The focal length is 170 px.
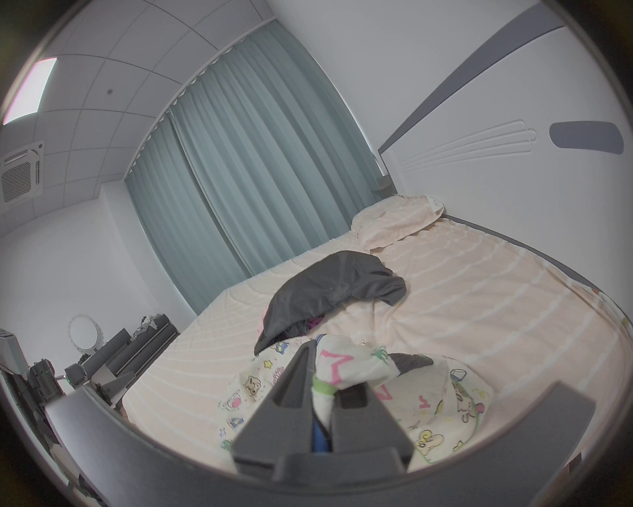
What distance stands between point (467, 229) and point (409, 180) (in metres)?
0.487

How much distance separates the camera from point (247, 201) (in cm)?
165.4

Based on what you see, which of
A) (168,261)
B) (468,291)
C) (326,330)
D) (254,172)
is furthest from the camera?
(168,261)

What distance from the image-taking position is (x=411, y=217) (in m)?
0.683

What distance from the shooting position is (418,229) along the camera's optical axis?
0.671 m

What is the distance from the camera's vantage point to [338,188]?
1.545 metres

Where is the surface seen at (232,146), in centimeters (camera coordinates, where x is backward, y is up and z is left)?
(-146.8, 110.5, 85.0)

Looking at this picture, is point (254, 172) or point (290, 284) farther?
point (254, 172)

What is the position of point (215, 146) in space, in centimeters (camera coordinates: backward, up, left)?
(-148.1, 115.6, 107.7)

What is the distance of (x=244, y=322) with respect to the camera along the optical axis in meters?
0.763

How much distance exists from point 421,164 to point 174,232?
274.6 centimetres

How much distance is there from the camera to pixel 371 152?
139.5 cm

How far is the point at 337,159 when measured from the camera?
1.468 meters

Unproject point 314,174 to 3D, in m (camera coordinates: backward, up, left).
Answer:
(-1.485, 0.725, 0.012)

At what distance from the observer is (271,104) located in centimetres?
128.5

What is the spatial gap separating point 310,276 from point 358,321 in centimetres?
26.1

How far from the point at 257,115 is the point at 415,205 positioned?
5.442 ft

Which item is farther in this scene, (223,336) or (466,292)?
(223,336)

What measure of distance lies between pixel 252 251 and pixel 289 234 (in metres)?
0.493

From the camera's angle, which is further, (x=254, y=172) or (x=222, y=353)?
(x=254, y=172)

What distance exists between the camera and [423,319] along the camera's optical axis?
1.070 feet

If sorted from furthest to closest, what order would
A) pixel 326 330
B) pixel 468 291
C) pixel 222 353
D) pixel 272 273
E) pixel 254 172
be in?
pixel 254 172, pixel 272 273, pixel 222 353, pixel 326 330, pixel 468 291

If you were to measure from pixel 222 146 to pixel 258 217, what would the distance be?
0.887 m
